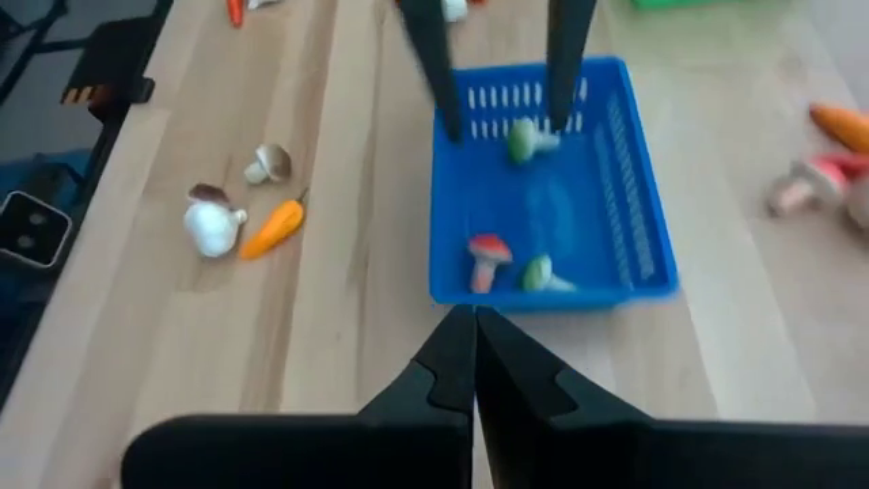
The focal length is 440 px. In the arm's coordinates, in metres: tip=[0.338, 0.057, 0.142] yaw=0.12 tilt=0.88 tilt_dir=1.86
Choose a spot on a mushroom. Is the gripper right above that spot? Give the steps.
Mushroom: at (490, 250)
Spot straight below the gripper: (509, 415)
Error right in the image ≈ -0.002 m
Error up in the image ≈ 0.083 m
Image right, in the arm's axes = (cos(yaw), sin(yaw)) = (cos(0.12), sin(0.12)) = (0.993, 0.120)
Image up, in the arm's axes = (-sin(yaw), cos(yaw)) = (-0.120, 0.993)
Move = error right × image right + error up × image up = -0.002 × (0.993, 0.120) + 0.083 × (-0.120, 0.993) = (-0.012, 0.082) m
New position = tip + move = (0.338, 0.057) + (-0.012, 0.082) = (0.326, 0.139) m
Length of the move = √((-0.012)² + 0.082²) = 0.083 m
Lined up (within 0.02 m)? 0.083 ≥ 0.02, so no
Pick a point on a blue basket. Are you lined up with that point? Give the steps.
Blue basket: at (568, 205)
Spot straight below the gripper: (509, 415)
Error right in the image ≈ 0.047 m
Error up in the image ≈ 0.124 m
Image right, in the arm's axes = (cos(yaw), sin(yaw)) = (cos(0.12), sin(0.12)) = (0.993, 0.120)
Image up, in the arm's axes = (-sin(yaw), cos(yaw)) = (-0.120, 0.993)
Move = error right × image right + error up × image up = 0.047 × (0.993, 0.120) + 0.124 × (-0.120, 0.993) = (0.032, 0.129) m
New position = tip + move = (0.338, 0.057) + (0.032, 0.129) = (0.370, 0.186) m
Length of the move = √(0.032² + 0.129²) = 0.133 m
Lined up (within 0.02 m)? 0.133 ≥ 0.02, so no
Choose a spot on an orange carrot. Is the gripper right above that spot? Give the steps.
Orange carrot: at (843, 122)
Spot straight below the gripper: (509, 415)
Error right in the image ≈ 0.220 m
Error up in the image ≈ 0.166 m
Image right, in the arm's axes = (cos(yaw), sin(yaw)) = (cos(0.12), sin(0.12)) = (0.993, 0.120)
Image up, in the arm's axes = (-sin(yaw), cos(yaw)) = (-0.120, 0.993)
Move = error right × image right + error up × image up = 0.220 × (0.993, 0.120) + 0.166 × (-0.120, 0.993) = (0.199, 0.191) m
New position = tip + move = (0.338, 0.057) + (0.199, 0.191) = (0.537, 0.248) m
Length of the move = √(0.199² + 0.191²) = 0.276 m
Lined up (within 0.02 m)? 0.276 ≥ 0.02, so no
